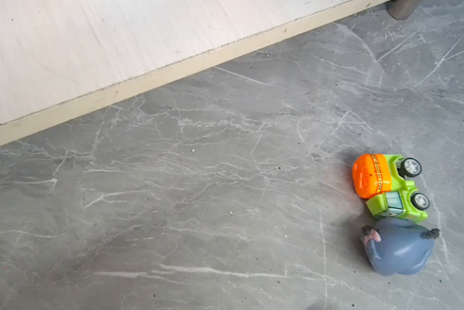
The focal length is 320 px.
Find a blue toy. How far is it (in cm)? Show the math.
Position in the image: (399, 242)
Endpoints: (364, 246), (433, 246)
Apparent size = 433 - 364 = 69 px
True size ≈ 4.1 cm
Depth = focal length × true size / apparent size = 320 × 4.1 / 69 = 19.0 cm
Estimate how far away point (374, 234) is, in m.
0.201
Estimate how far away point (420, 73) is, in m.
0.299
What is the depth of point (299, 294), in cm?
20.7
